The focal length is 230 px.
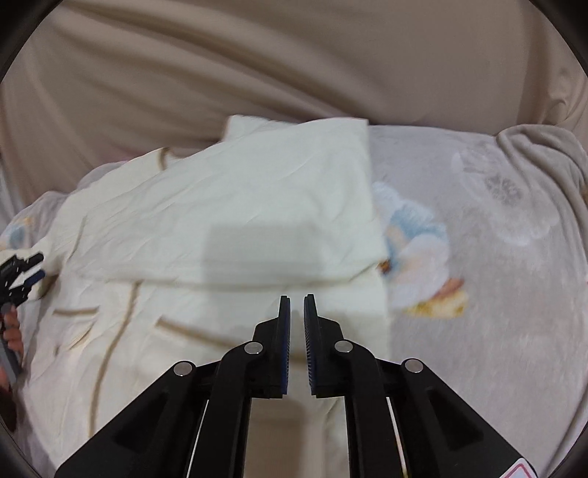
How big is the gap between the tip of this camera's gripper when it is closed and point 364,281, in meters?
0.063

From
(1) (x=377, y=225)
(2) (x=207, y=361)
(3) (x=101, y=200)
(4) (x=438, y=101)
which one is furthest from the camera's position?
(3) (x=101, y=200)

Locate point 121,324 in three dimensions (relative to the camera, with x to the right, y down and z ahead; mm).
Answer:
(-191, 85, 187)

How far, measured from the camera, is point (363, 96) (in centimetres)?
28.9

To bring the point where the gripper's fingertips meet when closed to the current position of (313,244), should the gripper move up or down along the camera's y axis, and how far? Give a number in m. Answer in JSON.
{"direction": "up", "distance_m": 0.038}

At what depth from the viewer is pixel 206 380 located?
6.6cm

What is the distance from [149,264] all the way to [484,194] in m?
0.420

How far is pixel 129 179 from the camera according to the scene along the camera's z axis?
1.177ft

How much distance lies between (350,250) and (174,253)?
170 millimetres

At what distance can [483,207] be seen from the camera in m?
0.211

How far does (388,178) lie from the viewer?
0.258 metres

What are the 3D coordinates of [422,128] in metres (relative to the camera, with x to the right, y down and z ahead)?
(0.220, -0.202, 0.311)

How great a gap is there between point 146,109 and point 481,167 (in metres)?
0.565

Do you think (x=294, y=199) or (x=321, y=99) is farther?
(x=321, y=99)

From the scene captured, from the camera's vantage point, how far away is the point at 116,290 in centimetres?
20.8

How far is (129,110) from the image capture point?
0.935ft

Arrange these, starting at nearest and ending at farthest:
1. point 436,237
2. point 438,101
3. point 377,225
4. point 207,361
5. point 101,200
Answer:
point 207,361, point 377,225, point 436,237, point 438,101, point 101,200

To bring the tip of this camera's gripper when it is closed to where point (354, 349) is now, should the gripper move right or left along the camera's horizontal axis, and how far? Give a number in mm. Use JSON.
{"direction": "right", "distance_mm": 20}

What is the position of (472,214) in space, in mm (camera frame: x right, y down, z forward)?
(211, -37, 209)

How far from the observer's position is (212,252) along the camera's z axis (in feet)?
0.653

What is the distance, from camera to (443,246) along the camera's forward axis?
0.198 metres

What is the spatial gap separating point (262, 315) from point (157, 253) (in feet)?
0.467

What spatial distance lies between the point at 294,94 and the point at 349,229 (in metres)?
0.254

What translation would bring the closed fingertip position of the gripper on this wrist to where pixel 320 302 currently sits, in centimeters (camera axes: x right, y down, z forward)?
(1.7, 0.3, 2.9)

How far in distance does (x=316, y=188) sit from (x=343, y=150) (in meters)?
0.065

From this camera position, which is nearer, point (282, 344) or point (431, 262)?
point (282, 344)

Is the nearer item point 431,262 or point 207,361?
point 207,361
